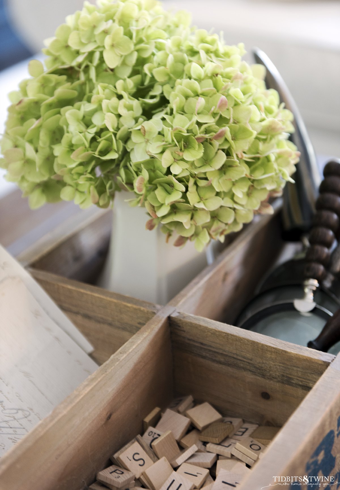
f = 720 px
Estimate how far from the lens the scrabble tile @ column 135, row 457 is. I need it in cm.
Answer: Estimated at 41.2 centimeters.
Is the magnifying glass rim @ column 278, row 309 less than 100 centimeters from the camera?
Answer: yes
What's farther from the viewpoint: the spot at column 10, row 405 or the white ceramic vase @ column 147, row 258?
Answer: The white ceramic vase @ column 147, row 258 is further away.
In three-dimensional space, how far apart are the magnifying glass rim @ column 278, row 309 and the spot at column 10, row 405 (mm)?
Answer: About 184 millimeters apart.
